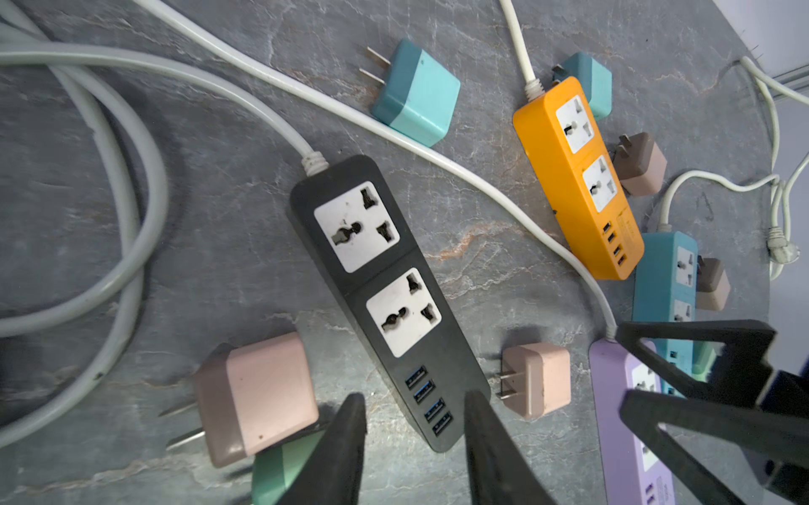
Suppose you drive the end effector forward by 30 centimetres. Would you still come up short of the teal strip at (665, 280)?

no

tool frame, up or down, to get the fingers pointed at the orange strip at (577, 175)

up

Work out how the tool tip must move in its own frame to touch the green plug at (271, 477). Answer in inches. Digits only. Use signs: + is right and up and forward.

(-2.5, -2.4, 0.5)

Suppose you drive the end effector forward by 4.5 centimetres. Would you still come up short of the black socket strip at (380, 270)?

yes

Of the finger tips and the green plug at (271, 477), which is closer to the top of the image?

the finger tips

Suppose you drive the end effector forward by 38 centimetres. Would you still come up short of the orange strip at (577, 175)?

no

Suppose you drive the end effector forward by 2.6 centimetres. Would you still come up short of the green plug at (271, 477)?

no

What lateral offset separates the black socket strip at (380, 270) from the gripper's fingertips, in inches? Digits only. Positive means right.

-0.5

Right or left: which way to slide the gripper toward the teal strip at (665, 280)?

right

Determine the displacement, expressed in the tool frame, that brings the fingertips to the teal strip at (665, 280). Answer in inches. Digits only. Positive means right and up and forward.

(9.9, -2.4, 6.7)

